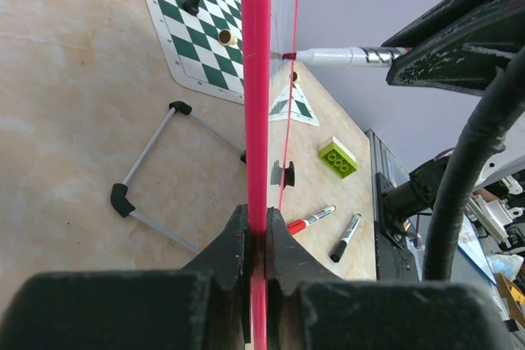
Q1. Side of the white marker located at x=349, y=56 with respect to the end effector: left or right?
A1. Right.

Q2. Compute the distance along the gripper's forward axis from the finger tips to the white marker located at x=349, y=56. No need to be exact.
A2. Approx. 7 cm.

